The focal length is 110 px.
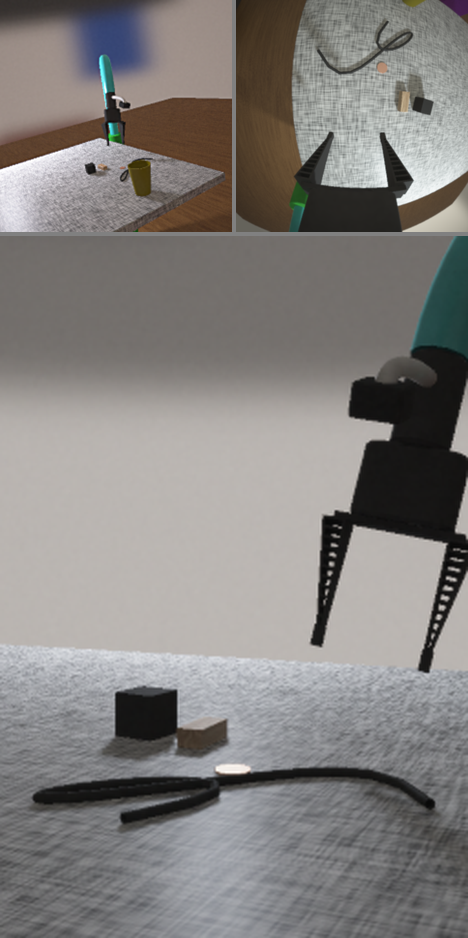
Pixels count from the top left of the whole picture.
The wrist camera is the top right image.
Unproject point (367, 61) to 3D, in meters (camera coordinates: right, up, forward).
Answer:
(0.030, 0.110, 0.207)

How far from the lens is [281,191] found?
43.90 inches

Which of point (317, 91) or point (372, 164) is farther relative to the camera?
point (372, 164)

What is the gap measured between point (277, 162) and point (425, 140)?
1363 millimetres

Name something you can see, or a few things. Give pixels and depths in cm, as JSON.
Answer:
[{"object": "block", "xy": [403, 101], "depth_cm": 22.6}, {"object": "coin", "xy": [382, 67], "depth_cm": 21.7}, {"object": "cube", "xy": [422, 105], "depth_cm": 21.3}]

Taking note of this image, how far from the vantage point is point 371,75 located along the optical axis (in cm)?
22.1

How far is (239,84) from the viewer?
753mm

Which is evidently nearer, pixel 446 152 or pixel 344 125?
pixel 344 125

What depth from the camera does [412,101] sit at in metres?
0.244

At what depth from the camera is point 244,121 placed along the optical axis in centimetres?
85.1

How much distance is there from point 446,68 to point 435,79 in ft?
0.222

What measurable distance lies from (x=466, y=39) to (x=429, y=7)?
0.723ft

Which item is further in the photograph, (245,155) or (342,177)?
(245,155)

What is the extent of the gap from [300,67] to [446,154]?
54.7 centimetres

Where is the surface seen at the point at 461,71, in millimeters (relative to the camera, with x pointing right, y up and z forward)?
(380, 162, 236)

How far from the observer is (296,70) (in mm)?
203

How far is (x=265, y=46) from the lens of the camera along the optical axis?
2.332 ft

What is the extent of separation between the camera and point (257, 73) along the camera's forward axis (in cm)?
76.4
